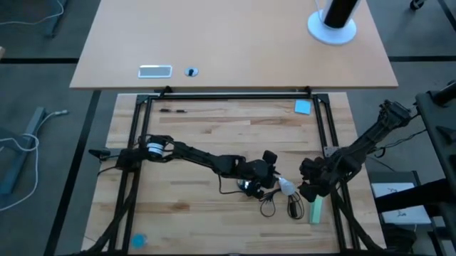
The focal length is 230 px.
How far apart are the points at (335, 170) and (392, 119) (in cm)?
23.0
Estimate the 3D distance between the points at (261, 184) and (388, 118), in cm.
46.3
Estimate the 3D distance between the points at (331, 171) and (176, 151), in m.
0.497
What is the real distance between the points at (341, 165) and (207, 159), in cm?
42.7
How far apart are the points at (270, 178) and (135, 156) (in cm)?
48.9
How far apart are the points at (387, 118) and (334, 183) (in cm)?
25.9
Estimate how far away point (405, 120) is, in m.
0.706
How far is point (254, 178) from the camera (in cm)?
84.1
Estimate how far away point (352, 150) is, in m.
0.703
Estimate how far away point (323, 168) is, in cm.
79.4
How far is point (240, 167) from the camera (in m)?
0.792
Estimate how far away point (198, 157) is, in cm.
74.3
